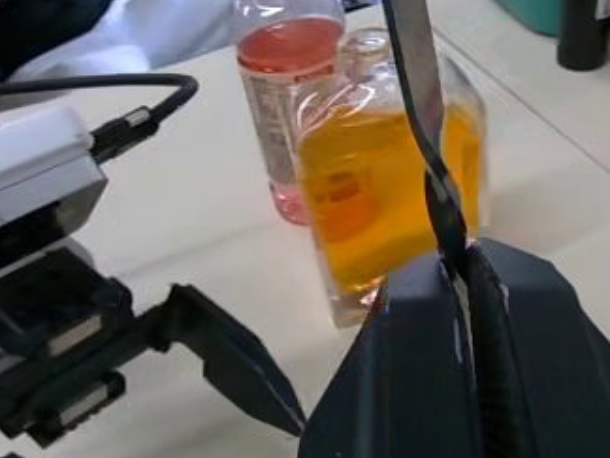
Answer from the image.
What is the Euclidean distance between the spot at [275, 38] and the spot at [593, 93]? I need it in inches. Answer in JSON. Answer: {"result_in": 10.1}
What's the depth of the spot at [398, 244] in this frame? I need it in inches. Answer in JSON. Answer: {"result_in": 14.1}
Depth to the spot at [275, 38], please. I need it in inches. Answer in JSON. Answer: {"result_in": 15.3}
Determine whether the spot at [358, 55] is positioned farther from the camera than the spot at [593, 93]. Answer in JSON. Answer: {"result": false}
